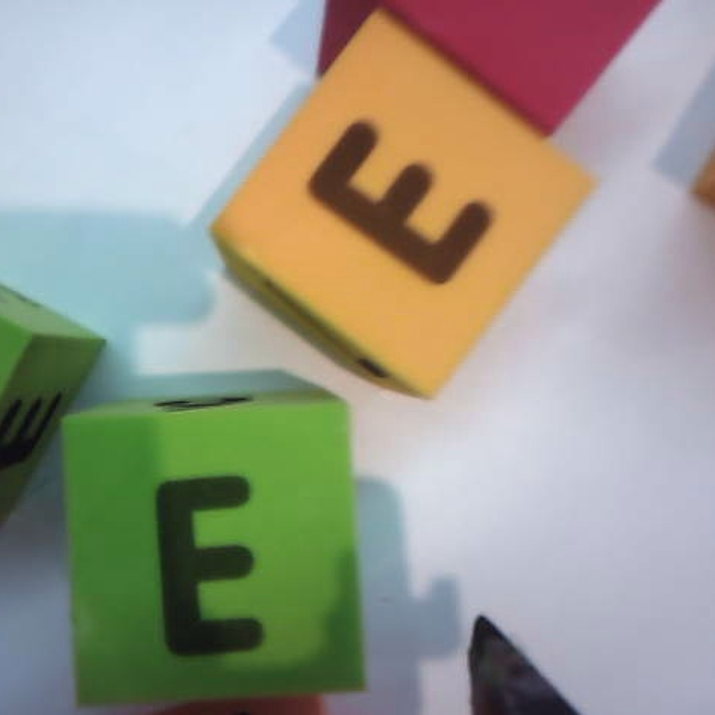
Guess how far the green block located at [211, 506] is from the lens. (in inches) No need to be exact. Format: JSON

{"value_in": 5}

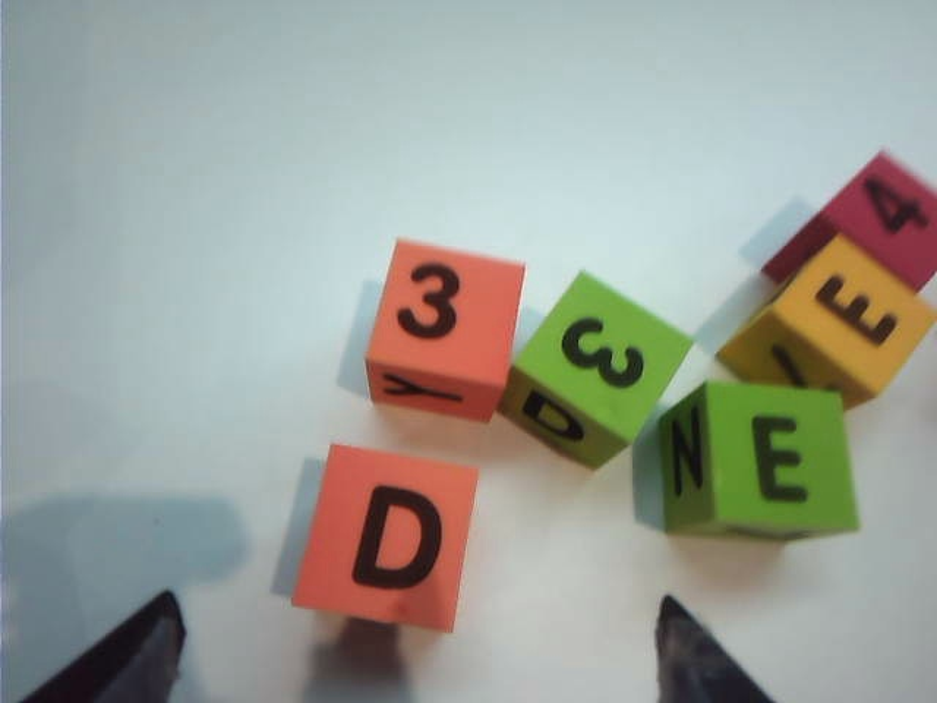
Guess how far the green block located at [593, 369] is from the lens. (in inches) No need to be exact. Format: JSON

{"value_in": 9}

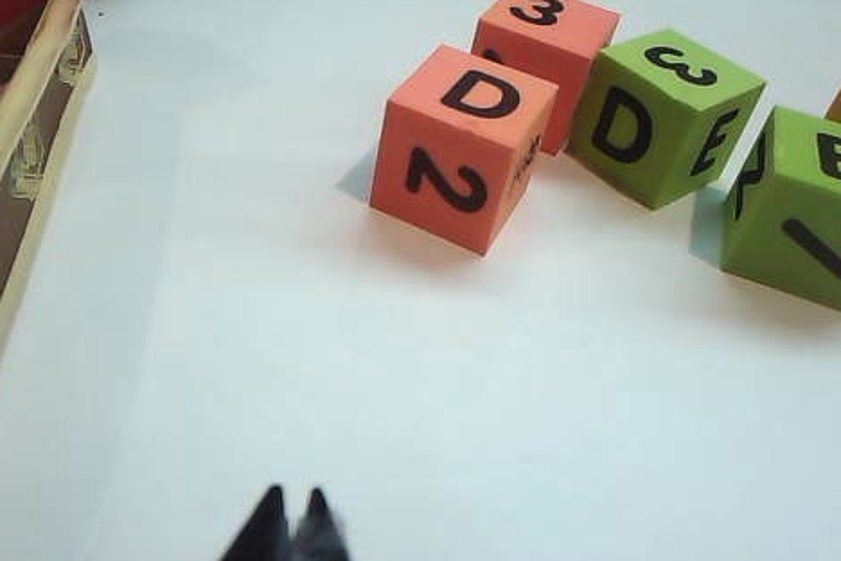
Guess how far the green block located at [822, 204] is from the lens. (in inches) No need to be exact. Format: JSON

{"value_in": 11}

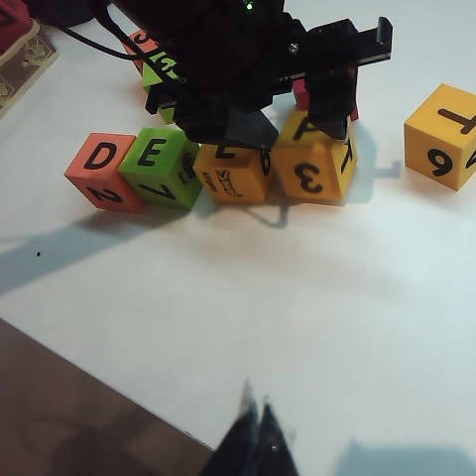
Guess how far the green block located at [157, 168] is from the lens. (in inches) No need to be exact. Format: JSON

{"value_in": 15}

